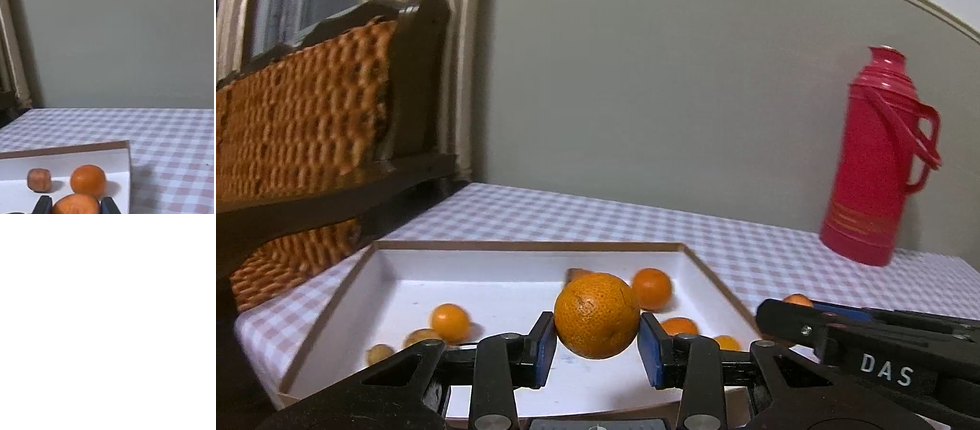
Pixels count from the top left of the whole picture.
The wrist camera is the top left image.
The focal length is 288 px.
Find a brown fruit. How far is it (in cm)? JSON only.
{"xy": [39, 179], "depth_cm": 35.0}
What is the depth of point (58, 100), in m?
0.791
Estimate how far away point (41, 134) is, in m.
0.581
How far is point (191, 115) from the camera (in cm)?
51.7
